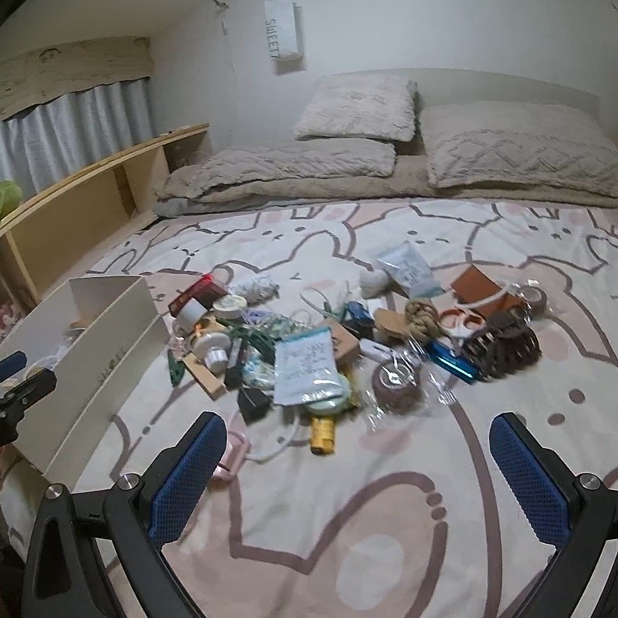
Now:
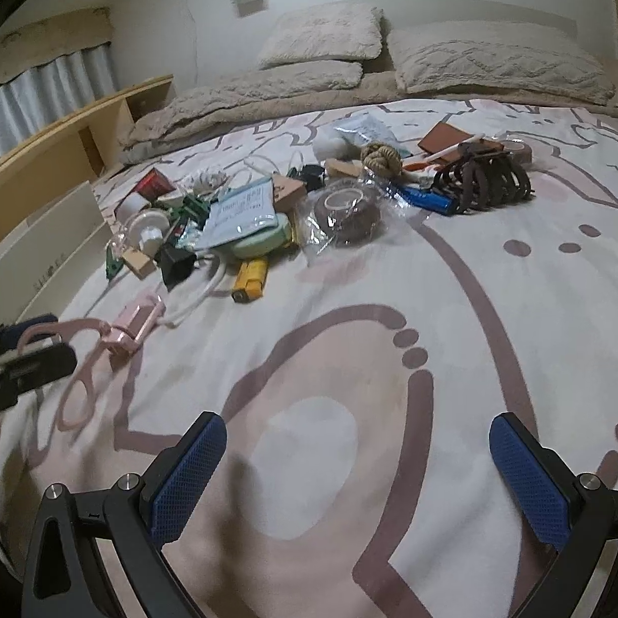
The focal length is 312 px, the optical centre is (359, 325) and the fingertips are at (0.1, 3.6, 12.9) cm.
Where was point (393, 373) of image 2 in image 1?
[425, 521]
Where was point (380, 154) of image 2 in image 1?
[422, 323]
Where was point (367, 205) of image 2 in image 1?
[413, 387]
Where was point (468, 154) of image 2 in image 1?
[494, 330]
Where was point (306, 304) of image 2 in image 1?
[369, 469]
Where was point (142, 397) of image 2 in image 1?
[252, 523]
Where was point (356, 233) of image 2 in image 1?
[403, 408]
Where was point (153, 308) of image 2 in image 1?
[242, 446]
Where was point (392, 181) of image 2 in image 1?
[429, 343]
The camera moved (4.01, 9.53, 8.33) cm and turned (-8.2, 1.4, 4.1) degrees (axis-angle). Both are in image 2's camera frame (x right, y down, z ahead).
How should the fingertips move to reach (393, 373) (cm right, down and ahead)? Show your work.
In image 1: (425, 521)
Lens distortion: too large to triangulate
Depth by eye ~ 13.7 cm
Right of the camera = (x - centre x) * depth / focal length = (393 - 359) * 13.7 / 312 = 1.5 cm
Down from the camera = (y - centre y) * depth / focal length = (373 - 325) * 13.7 / 312 = 2.1 cm
From the fingertips = (right, down, depth) - fingertips = (1.5, 2.1, 13.7) - (0.1, 3.6, 12.9) = (1.4, -1.5, 0.8) cm
Would closing now pinch that exact spot? maybe
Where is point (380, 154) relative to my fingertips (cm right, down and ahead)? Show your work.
In image 1: (422, 323)
Lens distortion: too large to triangulate
Depth by eye ~ 24.5 cm
Right of the camera ~ 1.8 cm
Down from the camera ~ -15.1 cm
From the fingertips = (right, down, depth) - fingertips = (1.8, -15.1, 24.5) - (0.1, 3.6, 12.9) = (1.7, -18.7, 11.6) cm
Would closing now pinch that exact spot? no
